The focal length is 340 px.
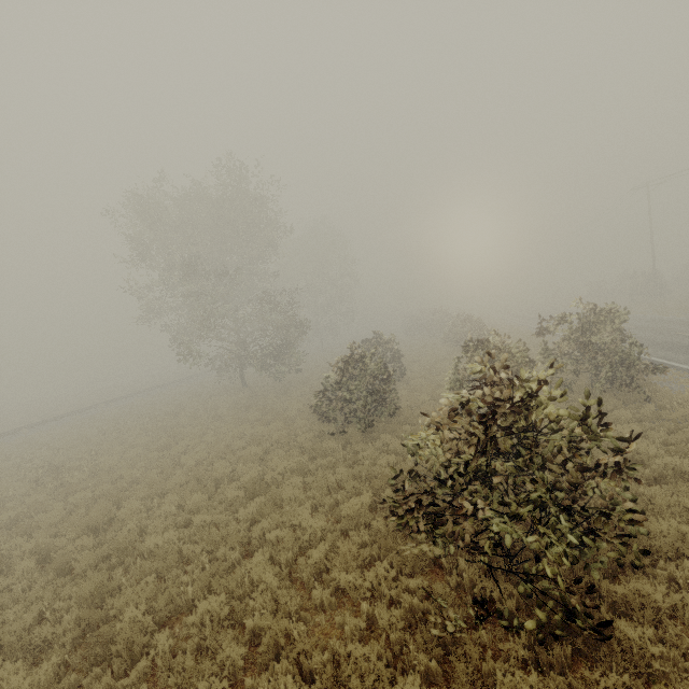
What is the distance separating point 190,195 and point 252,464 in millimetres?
20580

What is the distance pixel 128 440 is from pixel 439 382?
58.5 feet

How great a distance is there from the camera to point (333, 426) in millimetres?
15070

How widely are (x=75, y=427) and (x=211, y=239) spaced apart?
18265 mm

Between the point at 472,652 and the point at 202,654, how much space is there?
13.5 feet

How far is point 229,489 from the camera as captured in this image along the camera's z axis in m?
10.8

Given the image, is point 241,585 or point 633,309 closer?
point 241,585

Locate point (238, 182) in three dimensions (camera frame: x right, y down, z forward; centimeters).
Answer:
(-776, -1186, 2522)

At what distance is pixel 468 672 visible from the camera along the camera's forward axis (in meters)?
4.61

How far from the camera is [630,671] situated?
4.00 metres

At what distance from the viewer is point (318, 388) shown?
24969 mm

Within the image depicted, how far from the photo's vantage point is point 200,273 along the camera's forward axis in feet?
73.7

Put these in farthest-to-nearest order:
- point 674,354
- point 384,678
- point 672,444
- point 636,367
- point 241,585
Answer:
point 674,354 > point 636,367 > point 672,444 > point 241,585 > point 384,678

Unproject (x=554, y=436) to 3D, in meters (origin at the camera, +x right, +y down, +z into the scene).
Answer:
(2.79, 1.22, 4.57)

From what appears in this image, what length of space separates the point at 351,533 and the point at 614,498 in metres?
5.05

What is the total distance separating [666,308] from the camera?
93.3ft

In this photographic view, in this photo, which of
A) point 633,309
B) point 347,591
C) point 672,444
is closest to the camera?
point 347,591

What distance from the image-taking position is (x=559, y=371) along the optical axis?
43.4ft

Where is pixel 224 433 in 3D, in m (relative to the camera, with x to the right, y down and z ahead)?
(-6.10, 4.52, 17.52)

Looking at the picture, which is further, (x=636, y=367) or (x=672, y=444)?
(x=636, y=367)

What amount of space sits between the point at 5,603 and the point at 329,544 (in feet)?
22.9
